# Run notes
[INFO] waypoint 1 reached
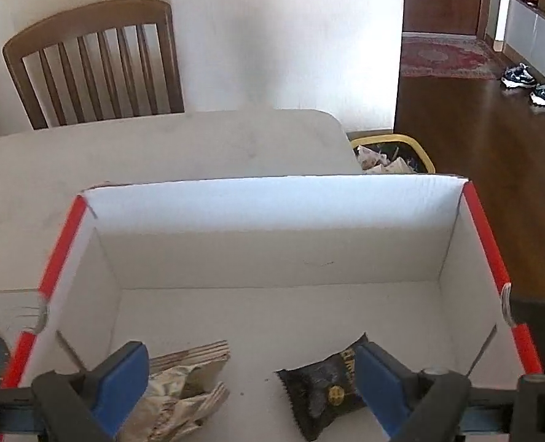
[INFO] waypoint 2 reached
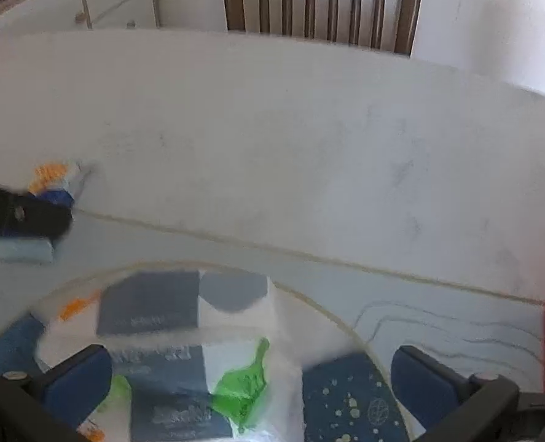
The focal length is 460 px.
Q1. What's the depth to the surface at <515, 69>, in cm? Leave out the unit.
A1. 99

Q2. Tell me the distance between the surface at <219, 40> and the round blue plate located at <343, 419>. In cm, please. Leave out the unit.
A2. 42

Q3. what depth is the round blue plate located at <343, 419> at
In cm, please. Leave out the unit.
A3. 20

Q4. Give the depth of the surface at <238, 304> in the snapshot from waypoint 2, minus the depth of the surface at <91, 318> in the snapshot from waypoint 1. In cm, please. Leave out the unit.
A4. -11

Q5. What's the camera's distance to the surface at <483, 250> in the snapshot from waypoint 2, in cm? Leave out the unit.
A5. 27

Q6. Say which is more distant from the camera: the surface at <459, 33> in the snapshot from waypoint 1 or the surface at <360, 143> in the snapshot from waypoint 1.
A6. surface at <459, 33> in the snapshot from waypoint 1

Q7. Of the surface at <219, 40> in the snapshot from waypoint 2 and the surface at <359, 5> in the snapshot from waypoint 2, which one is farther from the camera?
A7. surface at <359, 5> in the snapshot from waypoint 2

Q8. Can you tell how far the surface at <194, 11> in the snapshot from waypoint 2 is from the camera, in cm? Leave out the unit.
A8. 113

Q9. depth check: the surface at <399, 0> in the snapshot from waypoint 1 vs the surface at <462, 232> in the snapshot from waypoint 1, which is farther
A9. surface at <399, 0> in the snapshot from waypoint 1

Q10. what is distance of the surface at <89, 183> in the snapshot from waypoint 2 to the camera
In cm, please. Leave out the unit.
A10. 32

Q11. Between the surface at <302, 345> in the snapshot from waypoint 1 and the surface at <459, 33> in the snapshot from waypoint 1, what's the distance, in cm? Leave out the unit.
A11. 298

